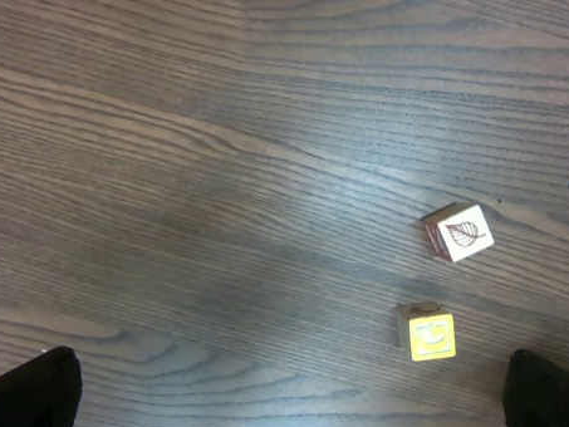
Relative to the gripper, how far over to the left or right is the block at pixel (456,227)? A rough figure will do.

11cm right

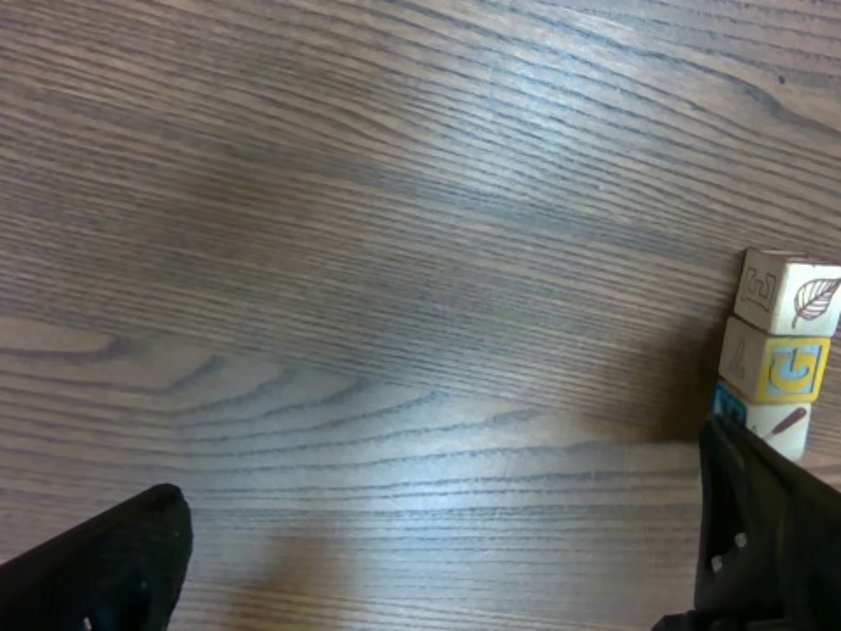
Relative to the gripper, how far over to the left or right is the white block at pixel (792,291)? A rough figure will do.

13cm right

